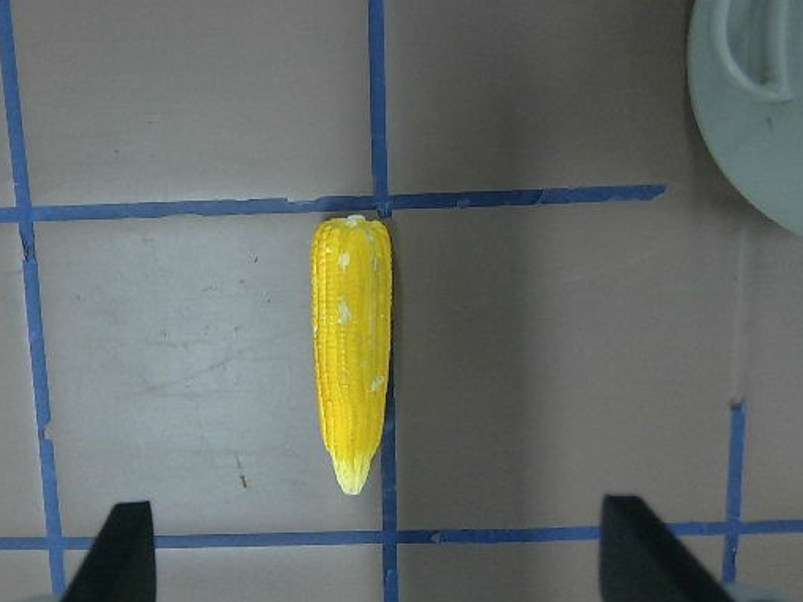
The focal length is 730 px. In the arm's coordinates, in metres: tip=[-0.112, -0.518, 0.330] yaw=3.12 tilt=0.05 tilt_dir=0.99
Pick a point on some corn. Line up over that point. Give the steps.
Corn: at (350, 266)
Going straight down, the gripper lands at: (348, 280)
Offset right in the picture ≈ 0.002 m
Offset up in the picture ≈ 0.008 m
Picture right, in the arm's axes = (cos(yaw), sin(yaw)) = (cos(3.12), sin(3.12)) = (-1.000, 0.022)
Picture up, in the arm's axes = (-sin(yaw), cos(yaw)) = (-0.022, -1.000)
Move = offset right × picture right + offset up × picture up = 0.002 × (-1.000, 0.022) + 0.008 × (-0.022, -1.000) = (-0.002, -0.008) m
Target = tip + move = (-0.112, -0.518) + (-0.002, -0.008) = (-0.114, -0.526) m
Length of the move = √((-0.002)² + (-0.008)²) = 0.008 m
Lined up to begin with (within 0.02 m)? 0.008 < 0.02, so yes
